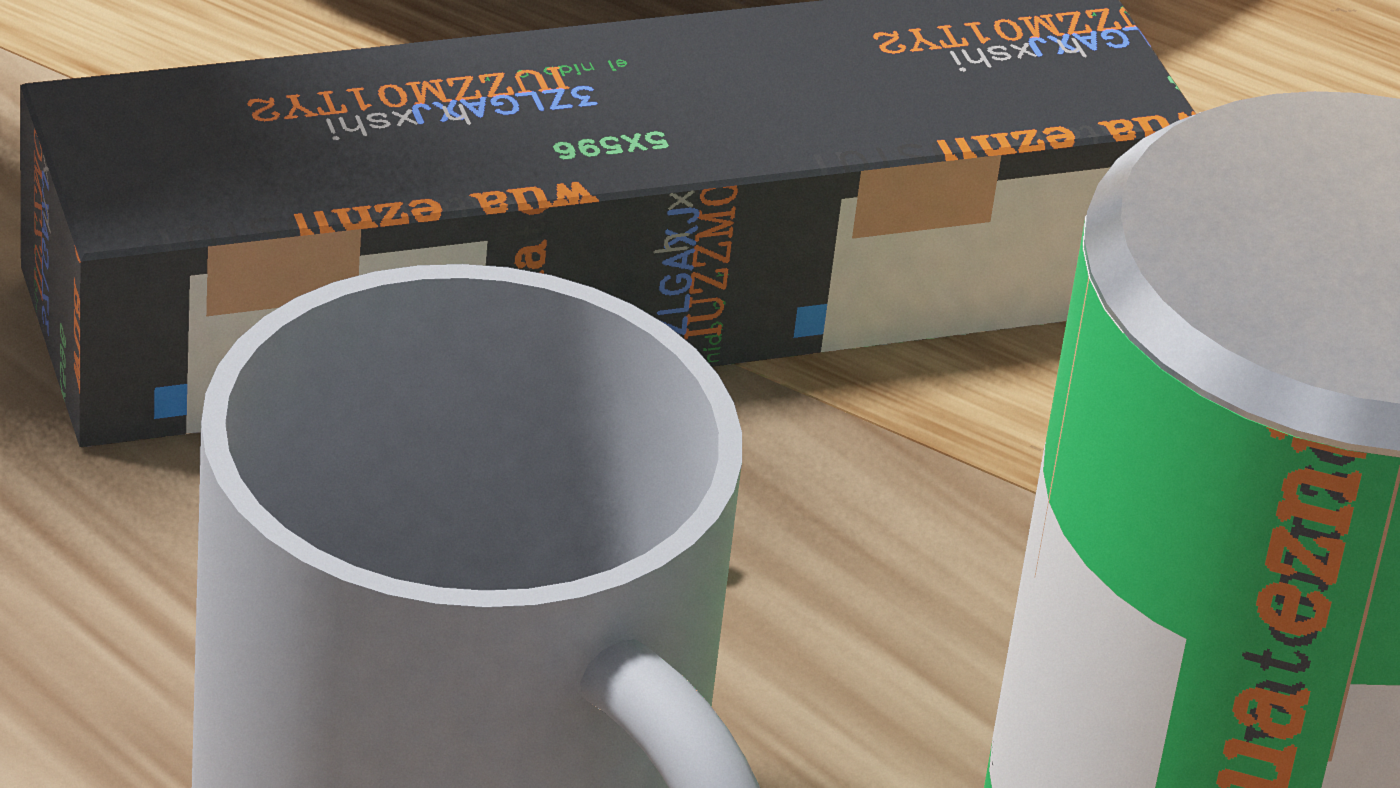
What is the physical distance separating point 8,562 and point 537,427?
9.5 cm

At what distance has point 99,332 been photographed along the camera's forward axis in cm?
66.6

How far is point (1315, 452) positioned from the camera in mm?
539

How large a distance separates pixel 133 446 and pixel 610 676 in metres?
0.152

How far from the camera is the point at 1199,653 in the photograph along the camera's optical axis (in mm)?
564

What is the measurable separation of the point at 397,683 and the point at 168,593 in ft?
0.364

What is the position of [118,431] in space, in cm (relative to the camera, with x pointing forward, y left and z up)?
(67.9, 8.8, -0.6)

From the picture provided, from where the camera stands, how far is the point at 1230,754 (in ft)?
1.872

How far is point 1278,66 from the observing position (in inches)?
31.15

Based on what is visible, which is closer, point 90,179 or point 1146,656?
point 1146,656

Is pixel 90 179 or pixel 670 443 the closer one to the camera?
pixel 670 443

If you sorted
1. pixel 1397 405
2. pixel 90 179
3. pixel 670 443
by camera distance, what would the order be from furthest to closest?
pixel 90 179
pixel 670 443
pixel 1397 405

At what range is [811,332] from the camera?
710 mm

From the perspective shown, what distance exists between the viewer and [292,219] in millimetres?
668

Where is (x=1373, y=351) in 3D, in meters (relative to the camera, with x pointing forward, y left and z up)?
(0.545, -0.082, 0.005)

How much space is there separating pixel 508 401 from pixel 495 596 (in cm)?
6.7

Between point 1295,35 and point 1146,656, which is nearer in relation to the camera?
point 1146,656

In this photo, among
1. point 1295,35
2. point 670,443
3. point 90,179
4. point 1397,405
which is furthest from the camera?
point 1295,35

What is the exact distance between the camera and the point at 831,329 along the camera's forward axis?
71.1 cm

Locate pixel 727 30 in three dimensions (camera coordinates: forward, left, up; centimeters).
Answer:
(71.8, -0.4, 5.8)

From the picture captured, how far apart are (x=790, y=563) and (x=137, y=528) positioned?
3.86 inches

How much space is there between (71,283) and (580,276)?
0.078 metres

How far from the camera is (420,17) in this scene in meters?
0.779
